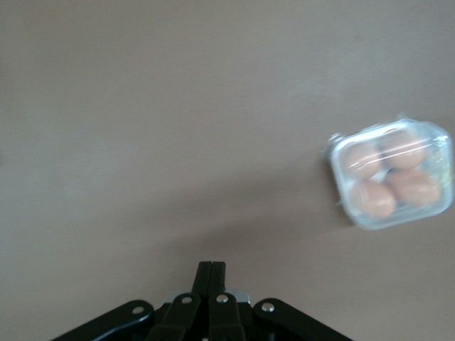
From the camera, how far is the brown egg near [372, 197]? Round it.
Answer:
Its depth is about 32 cm.
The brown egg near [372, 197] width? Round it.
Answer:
I'd say 5 cm.
